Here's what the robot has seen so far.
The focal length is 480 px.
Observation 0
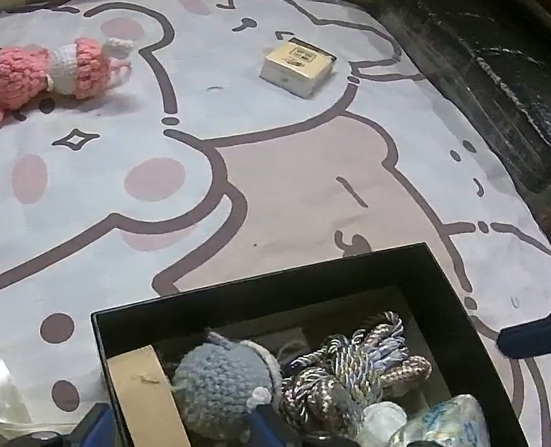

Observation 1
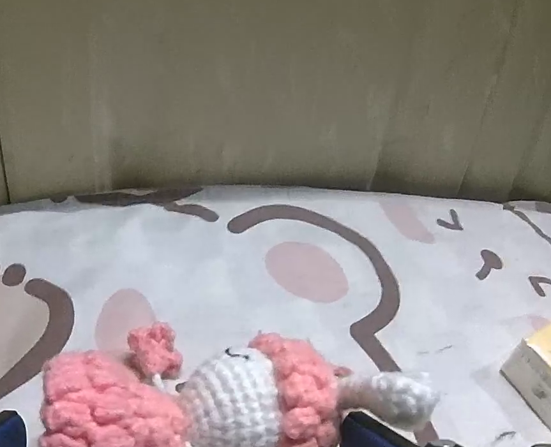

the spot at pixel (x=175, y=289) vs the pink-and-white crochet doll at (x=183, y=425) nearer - the pink-and-white crochet doll at (x=183, y=425)
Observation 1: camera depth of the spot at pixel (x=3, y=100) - 24 centimeters
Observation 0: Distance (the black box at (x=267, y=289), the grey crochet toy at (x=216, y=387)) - 6 centimeters
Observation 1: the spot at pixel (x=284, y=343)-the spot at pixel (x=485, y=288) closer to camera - the spot at pixel (x=284, y=343)
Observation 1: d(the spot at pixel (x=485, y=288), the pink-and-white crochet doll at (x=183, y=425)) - 23 centimeters
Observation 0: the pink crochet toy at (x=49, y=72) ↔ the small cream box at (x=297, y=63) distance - 23 centimeters
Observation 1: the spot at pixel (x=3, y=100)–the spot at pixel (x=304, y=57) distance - 18 centimeters
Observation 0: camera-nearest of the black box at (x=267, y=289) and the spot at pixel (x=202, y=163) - the black box at (x=267, y=289)
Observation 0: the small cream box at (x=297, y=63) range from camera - 46 centimeters
